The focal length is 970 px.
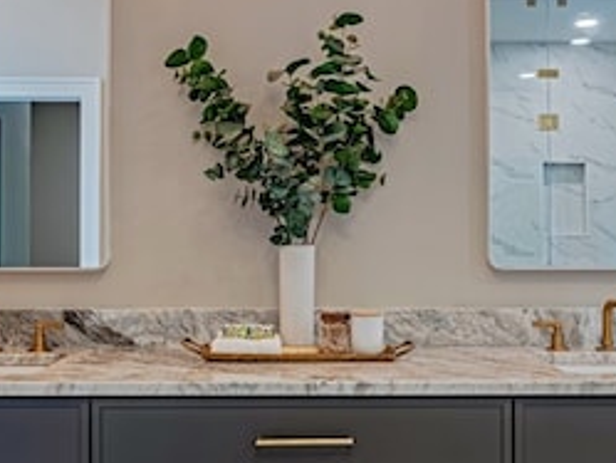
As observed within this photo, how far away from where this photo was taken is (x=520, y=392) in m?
1.87

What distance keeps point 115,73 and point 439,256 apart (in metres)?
0.95

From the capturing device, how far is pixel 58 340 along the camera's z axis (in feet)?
8.04

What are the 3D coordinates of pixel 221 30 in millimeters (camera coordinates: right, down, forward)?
(-223, -512, 2511)

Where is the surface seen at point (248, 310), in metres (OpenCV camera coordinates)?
(-0.15, 0.20, 2.48)

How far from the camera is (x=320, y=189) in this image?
8.02 feet

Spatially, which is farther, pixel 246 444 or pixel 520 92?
pixel 520 92

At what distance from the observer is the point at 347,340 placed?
7.48ft

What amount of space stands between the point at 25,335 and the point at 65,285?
6.3 inches

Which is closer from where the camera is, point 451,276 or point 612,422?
point 612,422

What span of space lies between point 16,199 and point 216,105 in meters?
0.57

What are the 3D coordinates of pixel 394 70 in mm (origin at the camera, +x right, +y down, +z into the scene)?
(222, -411, 2514)

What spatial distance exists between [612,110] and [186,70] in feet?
3.56

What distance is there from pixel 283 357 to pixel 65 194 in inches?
28.9

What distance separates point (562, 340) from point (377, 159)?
2.13 feet

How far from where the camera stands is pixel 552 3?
8.19 ft

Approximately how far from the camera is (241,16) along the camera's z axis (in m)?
2.52

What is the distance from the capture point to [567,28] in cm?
249

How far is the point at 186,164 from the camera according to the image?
8.18 feet

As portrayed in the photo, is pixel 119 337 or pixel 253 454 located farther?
pixel 119 337

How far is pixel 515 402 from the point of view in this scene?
1.88 meters
